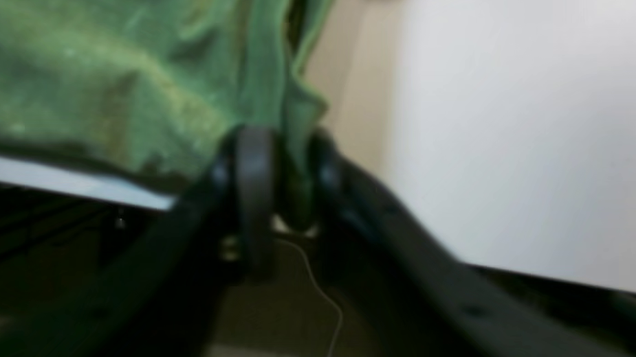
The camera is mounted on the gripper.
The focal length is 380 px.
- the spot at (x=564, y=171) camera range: 17.0 centimeters
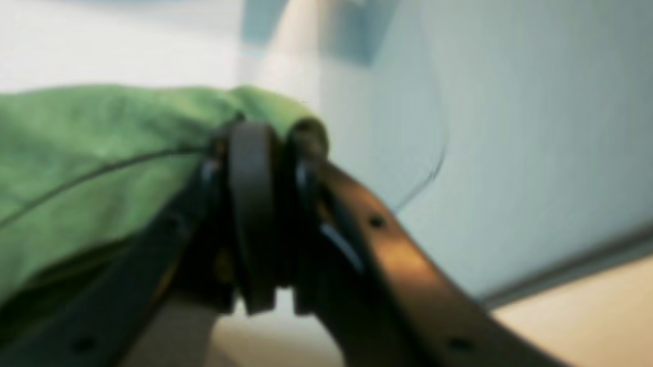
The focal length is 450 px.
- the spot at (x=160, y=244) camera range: 7.7 centimeters
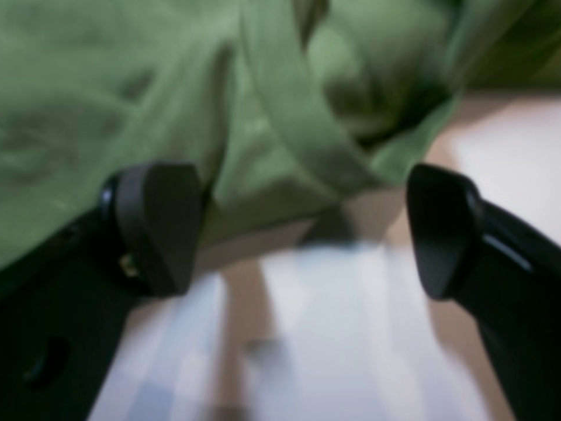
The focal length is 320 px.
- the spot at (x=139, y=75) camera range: 12.8 centimeters
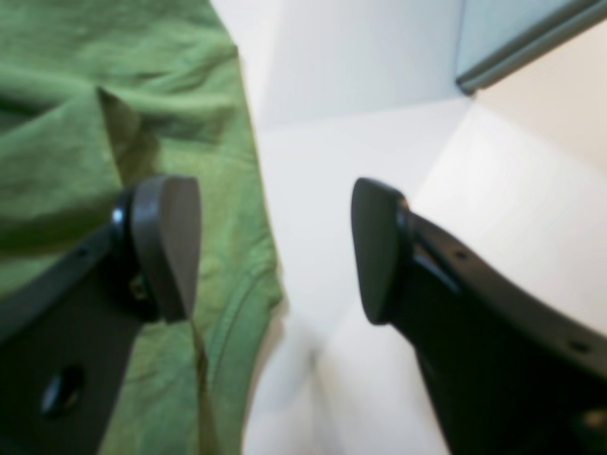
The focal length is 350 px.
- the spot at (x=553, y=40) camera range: 23.7 centimeters
